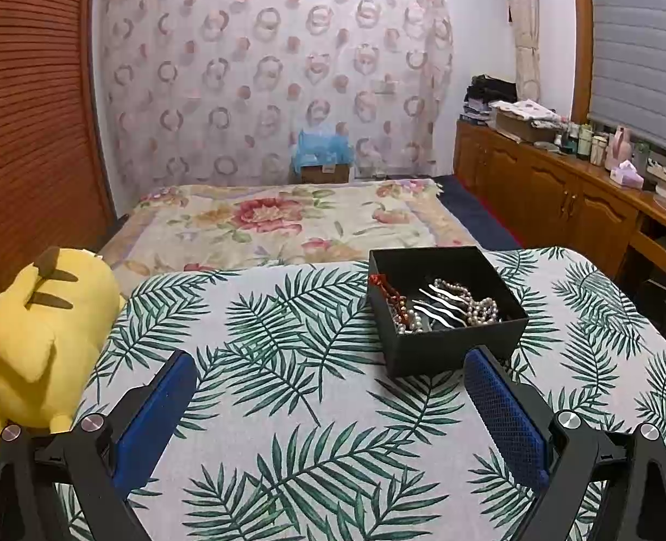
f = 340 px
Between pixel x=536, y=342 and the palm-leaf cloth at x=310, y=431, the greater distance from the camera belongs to pixel x=536, y=342.
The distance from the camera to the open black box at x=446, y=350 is two hundred sixty-three millimetres.
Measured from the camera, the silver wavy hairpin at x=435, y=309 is three hundred eighteen millimetres away.
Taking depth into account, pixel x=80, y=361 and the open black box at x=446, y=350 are five hundred fifty-six millimetres apart.
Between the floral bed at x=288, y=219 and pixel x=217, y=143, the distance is one thousand one hundred twenty-eight millimetres.
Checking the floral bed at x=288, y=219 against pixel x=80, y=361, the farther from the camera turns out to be the floral bed at x=288, y=219.
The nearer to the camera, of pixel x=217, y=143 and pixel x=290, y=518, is pixel x=290, y=518.
